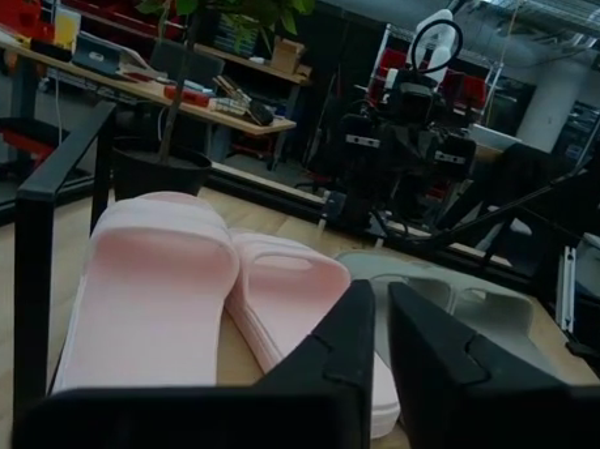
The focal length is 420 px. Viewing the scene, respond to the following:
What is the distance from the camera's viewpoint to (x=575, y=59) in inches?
174.99

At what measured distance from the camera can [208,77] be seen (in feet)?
8.93

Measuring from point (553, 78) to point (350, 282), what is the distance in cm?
531.8

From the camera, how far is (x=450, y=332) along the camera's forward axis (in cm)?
7.3

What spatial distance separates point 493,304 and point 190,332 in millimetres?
293

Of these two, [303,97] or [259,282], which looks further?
[303,97]

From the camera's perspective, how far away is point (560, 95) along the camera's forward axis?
4524mm

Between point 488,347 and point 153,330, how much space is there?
243mm

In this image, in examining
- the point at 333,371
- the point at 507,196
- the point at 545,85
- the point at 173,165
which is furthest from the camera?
the point at 545,85

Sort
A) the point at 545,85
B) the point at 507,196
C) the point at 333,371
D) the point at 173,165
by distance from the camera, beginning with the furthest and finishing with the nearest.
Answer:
the point at 545,85 → the point at 507,196 → the point at 173,165 → the point at 333,371

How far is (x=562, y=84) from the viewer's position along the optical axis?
4.50 meters

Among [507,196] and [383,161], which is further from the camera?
[507,196]

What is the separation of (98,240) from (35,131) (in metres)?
3.07

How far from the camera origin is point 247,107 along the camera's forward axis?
8.100ft

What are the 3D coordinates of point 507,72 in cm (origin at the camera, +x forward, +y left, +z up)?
(468.3, -240.4, 176.5)

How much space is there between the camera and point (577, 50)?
14.553 ft

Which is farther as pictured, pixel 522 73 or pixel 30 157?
pixel 522 73

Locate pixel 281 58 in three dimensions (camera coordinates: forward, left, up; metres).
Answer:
(5.124, 0.206, 1.992)

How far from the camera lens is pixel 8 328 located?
0.34m

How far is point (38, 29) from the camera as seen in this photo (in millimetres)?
2825

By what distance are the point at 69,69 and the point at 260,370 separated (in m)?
2.59

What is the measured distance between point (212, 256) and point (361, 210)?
0.47m

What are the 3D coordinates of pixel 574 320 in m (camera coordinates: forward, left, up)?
(0.662, -0.461, -0.161)
